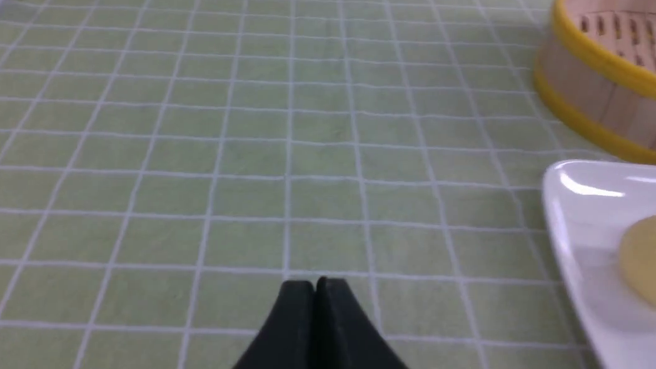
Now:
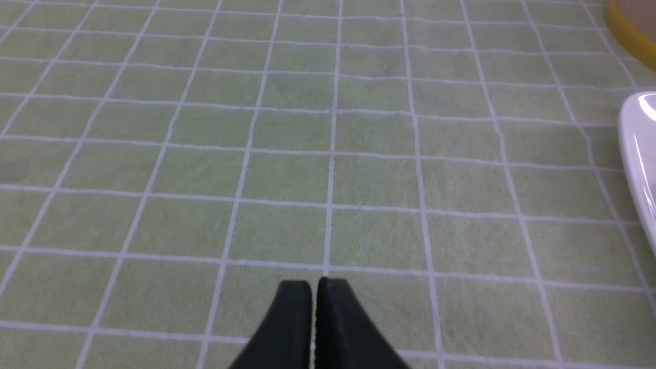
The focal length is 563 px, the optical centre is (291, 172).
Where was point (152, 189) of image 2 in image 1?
[117, 259]
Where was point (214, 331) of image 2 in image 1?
out of view
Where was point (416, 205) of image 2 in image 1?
[366, 269]
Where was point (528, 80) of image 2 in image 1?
[463, 144]
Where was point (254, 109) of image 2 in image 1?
[212, 176]
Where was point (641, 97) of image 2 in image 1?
[561, 166]
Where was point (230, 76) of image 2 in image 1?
[189, 144]
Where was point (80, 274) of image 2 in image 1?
[49, 349]
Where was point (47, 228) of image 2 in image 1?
[14, 304]
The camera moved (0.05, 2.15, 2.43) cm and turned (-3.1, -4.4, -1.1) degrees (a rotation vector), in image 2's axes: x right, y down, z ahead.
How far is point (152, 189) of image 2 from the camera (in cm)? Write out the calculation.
Same point in image 1: (117, 259)
Lens distortion: small
Without the rotation = (117, 259) rotated by (3.1, 4.4, 1.1) degrees = (163, 224)
Parallax in y = 224 - 189 = 35 px
Pixels from centre = 224 - 172 = 52 px
Depth = (focal length * move down - pixels from centre * move ahead) / parallax = (563 * 2.15 - 52 * 2.43) / 35 = (1210.45 - 126.36) / 35 = 1084.09 / 35 = 31.0 cm
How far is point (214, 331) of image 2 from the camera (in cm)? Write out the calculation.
Same point in image 1: out of view, so can't triangulate
Depth ≈ 24.3 cm
